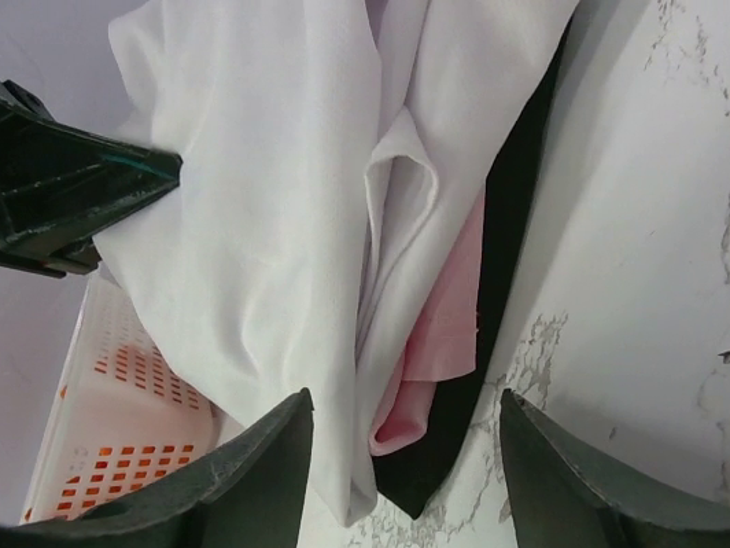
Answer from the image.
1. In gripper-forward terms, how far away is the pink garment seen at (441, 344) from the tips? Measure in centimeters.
2.6 cm
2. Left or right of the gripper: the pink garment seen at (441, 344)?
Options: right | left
right
